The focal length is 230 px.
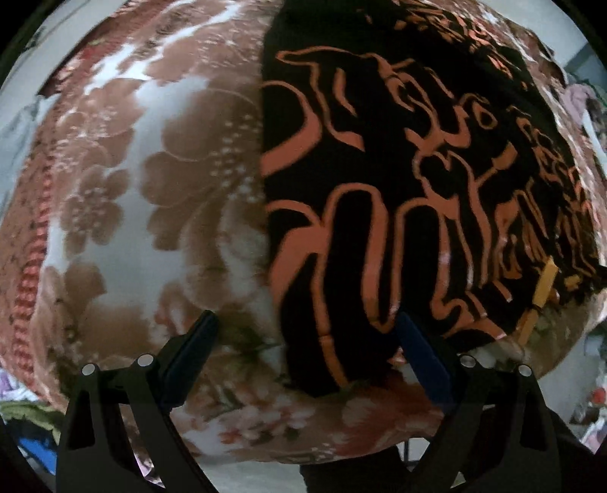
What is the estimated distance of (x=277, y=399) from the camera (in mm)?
110

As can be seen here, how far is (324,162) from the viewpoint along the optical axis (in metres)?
0.12

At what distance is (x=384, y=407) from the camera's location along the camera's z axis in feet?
0.38

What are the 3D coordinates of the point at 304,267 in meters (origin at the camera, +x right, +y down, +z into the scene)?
(-0.002, 0.009, 0.112)

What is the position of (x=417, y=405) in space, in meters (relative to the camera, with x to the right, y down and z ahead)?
(0.073, 0.104, 0.116)

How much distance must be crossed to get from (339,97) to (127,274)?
189 mm

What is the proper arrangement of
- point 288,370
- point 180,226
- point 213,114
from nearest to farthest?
point 288,370 < point 180,226 < point 213,114

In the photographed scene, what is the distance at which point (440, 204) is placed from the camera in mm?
132

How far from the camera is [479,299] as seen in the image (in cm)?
12.3

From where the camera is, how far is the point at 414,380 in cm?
11.9

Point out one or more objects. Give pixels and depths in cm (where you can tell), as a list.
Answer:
- floral blanket [151, 170]: 14.0 cm
- yellow tag [543, 292]

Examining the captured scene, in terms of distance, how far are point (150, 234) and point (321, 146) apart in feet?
0.40

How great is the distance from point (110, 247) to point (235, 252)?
0.330ft

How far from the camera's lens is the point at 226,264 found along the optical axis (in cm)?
12.7

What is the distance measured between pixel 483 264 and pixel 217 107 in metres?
0.24

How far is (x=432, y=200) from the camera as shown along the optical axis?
131mm

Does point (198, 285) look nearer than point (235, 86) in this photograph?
Yes
